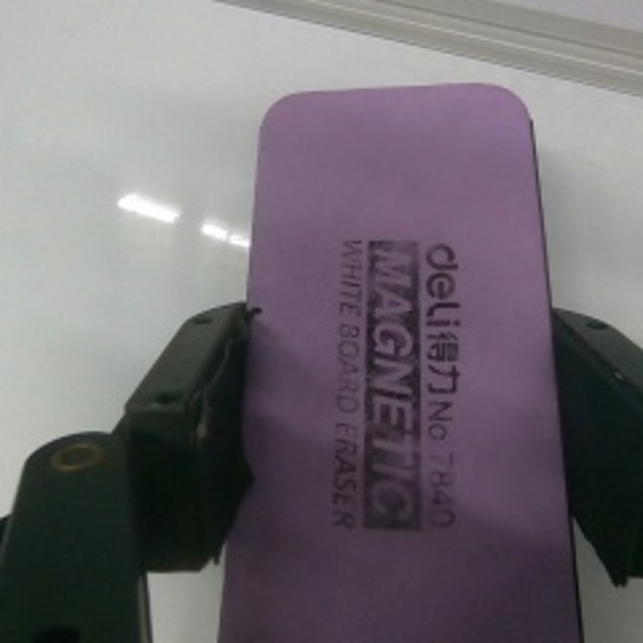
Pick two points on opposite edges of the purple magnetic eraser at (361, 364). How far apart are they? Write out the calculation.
Physical span ~ 4.4 cm
Edges: (250, 364), (553, 364)
Span in the image = 553 - 250 = 303 px
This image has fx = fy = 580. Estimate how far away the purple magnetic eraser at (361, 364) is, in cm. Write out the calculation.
Depth = focal length * physical span / span in the image = 580 * 4.4 / 303 = 8.4 cm
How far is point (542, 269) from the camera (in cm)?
8.6
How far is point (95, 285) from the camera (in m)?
0.133
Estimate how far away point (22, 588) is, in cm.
4.9
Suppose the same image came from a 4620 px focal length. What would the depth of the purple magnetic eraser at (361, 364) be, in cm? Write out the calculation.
Depth = focal length * physical span / span in the image = 4620 * 4.4 / 303 = 67.1 cm
